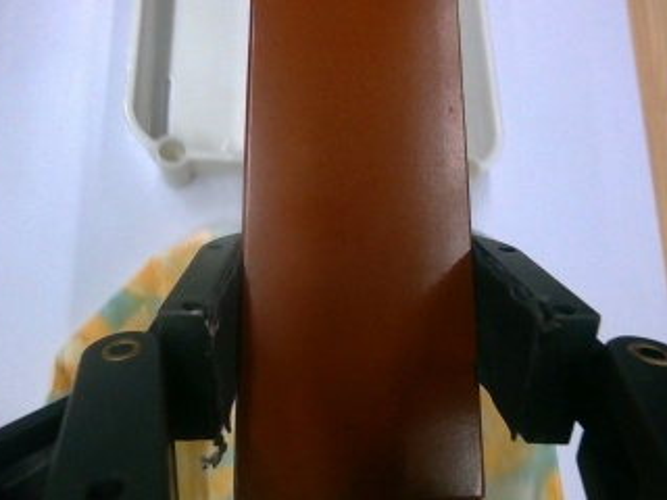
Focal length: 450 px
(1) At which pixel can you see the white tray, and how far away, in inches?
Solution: (174,146), 8 inches
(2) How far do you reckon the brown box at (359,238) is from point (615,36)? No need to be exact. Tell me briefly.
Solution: roughly 16 inches
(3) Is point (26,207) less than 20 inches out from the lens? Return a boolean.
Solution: True
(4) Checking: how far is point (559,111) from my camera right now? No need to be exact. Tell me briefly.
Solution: It's about 13 inches away.
